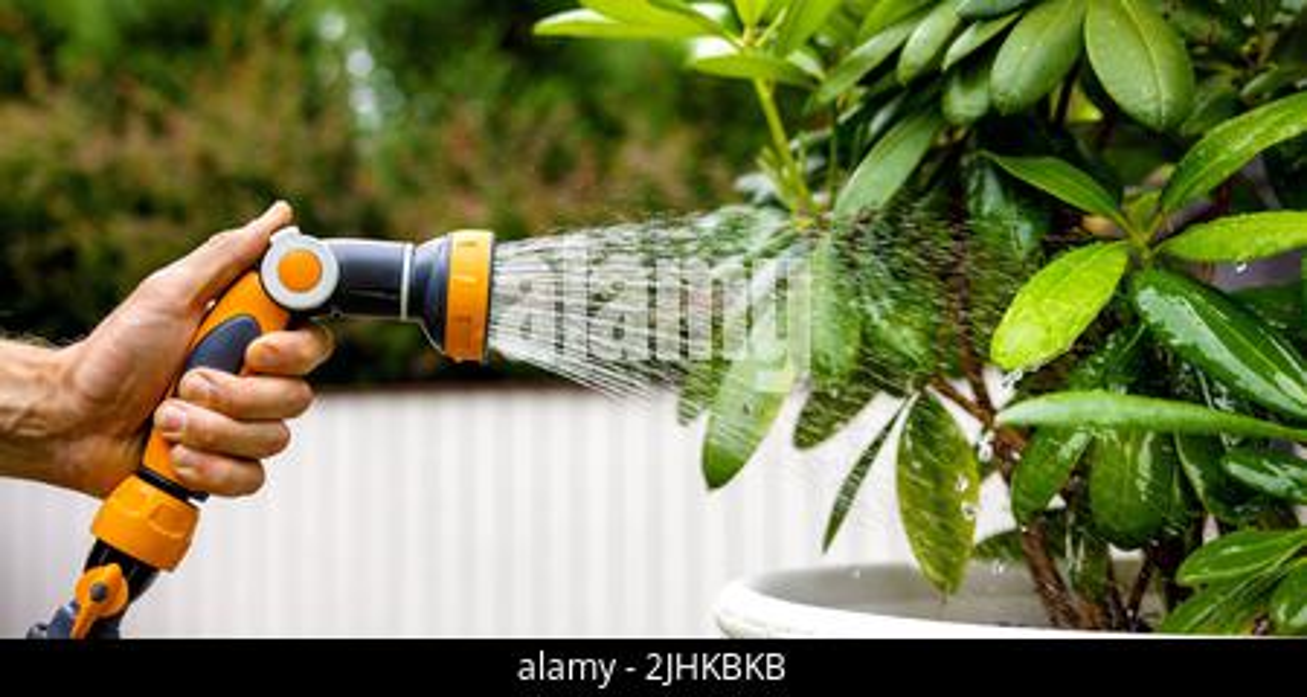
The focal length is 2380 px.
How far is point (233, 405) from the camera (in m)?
1.06
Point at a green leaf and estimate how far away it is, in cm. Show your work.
Position in the image: (936, 492)
Edges: (927, 396), (948, 590)
Span in pixels = sqrt((948 - 927)**2 + (590 - 396)**2) = 195 px
Actual span ~ 9.3 cm
Distance from the camera = focal length * actual span / span in pixels = 2380 * 9.3 / 195 = 113.5 cm
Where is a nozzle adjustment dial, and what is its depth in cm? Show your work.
Position in the image: (300, 271)
Edges: (277, 233), (320, 306)
Span in pixels = sqrt((320 - 277)**2 + (306 - 233)**2) = 85 px
Actual span ~ 3.7 cm
Distance from the camera = focal length * actual span / span in pixels = 2380 * 3.7 / 85 = 103.6 cm
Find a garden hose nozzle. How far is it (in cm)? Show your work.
Position in the image: (222, 344)
Edges: (30, 634), (489, 233)
Span in pixels = sqrt((489 - 30)**2 + (634 - 233)**2) = 609 px
Actual span ~ 26.7 cm
Distance from the camera = focal length * actual span / span in pixels = 2380 * 26.7 / 609 = 104.3 cm
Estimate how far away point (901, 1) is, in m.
1.12
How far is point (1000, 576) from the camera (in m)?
1.24
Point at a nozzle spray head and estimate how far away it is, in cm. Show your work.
Position in the image: (390, 283)
Edges: (262, 265), (489, 297)
Span in pixels = sqrt((489 - 262)**2 + (297 - 265)**2) = 229 px
Actual span ~ 10.0 cm
Distance from the camera = focal length * actual span / span in pixels = 2380 * 10.0 / 229 = 103.9 cm
